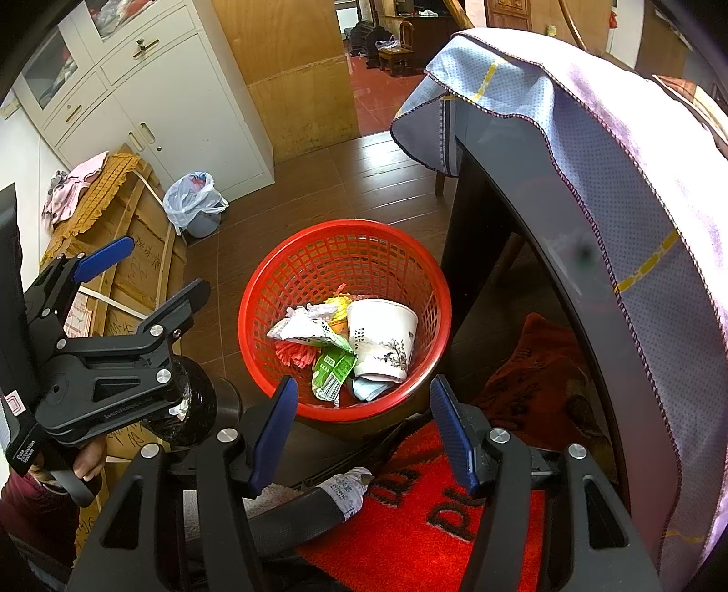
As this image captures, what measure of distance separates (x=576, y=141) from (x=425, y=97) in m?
0.145

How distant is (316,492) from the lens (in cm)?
17.3

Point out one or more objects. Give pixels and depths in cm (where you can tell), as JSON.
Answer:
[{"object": "red mesh basket", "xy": [344, 313]}, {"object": "white paper cup", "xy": [381, 337], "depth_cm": 28.6}, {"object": "crumpled white packet", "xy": [302, 326]}, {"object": "dark table", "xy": [537, 254], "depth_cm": 18.0}, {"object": "green wrapper", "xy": [331, 371], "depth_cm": 29.1}, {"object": "pale blue cloth", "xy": [605, 119]}]

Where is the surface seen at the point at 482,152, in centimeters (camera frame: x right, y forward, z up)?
(9.9, 19.6, 13.5)

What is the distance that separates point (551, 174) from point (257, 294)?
0.917ft

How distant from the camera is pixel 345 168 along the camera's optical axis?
121.0 cm

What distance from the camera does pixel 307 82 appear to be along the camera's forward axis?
1052 millimetres

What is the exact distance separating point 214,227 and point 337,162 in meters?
0.668

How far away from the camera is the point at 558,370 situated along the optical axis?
0.332m

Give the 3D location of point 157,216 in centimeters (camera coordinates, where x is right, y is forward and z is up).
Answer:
(-84.9, 86.1, 38.6)

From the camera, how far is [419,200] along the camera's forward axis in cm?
106.5

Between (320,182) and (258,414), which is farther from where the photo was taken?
(320,182)

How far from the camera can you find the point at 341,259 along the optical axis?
340mm

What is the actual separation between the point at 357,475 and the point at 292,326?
166mm

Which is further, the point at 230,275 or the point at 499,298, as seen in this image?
the point at 230,275

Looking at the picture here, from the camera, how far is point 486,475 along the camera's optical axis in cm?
6.1

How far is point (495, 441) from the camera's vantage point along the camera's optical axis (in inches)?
2.73

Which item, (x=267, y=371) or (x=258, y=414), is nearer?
(x=258, y=414)
